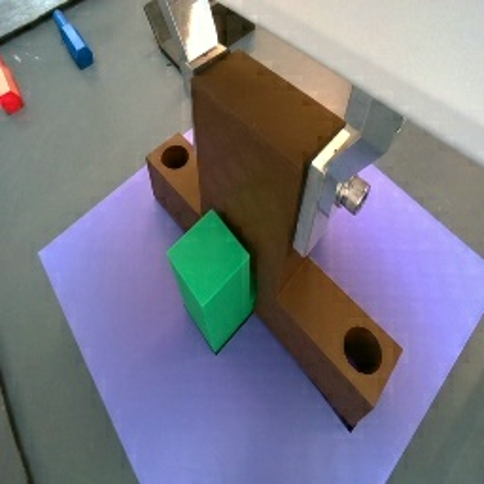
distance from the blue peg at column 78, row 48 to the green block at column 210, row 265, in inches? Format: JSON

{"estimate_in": 14.2}

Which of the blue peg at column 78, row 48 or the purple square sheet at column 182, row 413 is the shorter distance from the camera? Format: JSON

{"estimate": "purple square sheet"}

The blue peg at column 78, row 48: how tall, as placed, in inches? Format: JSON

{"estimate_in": 0.8}

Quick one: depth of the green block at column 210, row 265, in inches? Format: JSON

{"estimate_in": 5.8}

